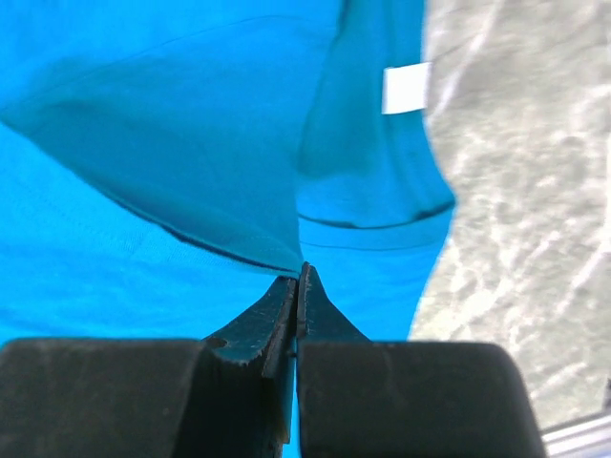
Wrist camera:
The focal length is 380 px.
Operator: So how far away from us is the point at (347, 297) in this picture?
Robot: 10.5 in
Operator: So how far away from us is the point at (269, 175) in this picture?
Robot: 8.5 in
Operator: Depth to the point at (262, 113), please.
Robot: 7.9 in
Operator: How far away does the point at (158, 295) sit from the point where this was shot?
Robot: 9.5 in
